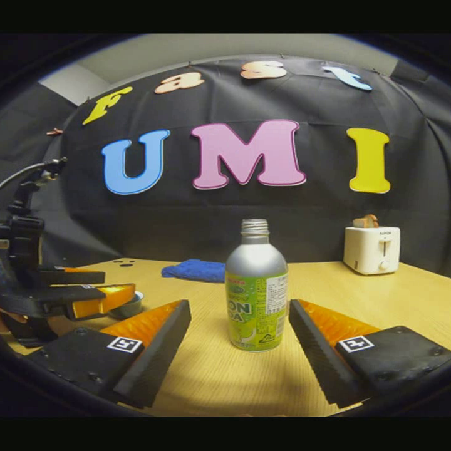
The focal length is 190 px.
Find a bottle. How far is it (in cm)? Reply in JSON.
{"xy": [256, 268], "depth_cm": 17.2}
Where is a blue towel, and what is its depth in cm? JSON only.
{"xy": [195, 270], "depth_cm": 50.0}
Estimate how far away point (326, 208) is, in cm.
56.7
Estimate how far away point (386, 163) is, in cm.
46.5
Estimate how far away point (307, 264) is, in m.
0.61
